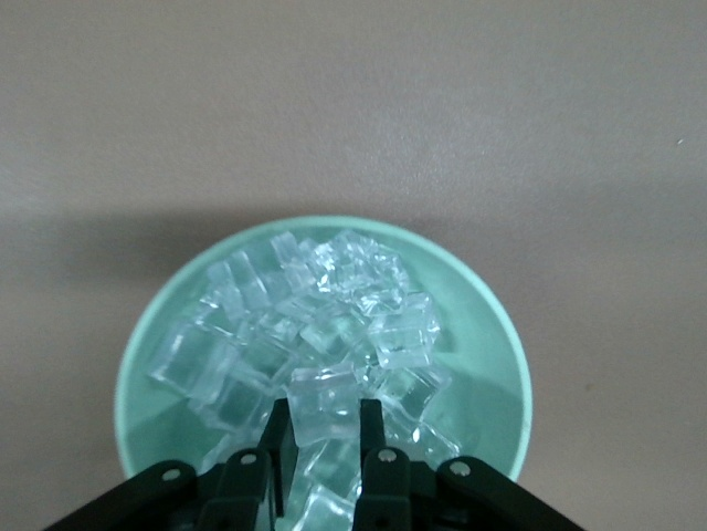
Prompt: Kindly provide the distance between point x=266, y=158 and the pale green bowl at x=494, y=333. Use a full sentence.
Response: A straight line from point x=266, y=158 to the pale green bowl at x=494, y=333 would be 11.2 centimetres long.

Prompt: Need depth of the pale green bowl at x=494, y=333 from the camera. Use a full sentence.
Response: From the lens, the pale green bowl at x=494, y=333 is about 14.2 centimetres away.

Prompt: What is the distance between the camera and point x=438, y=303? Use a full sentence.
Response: As far as I can tell, point x=438, y=303 is 15.7 centimetres from the camera.

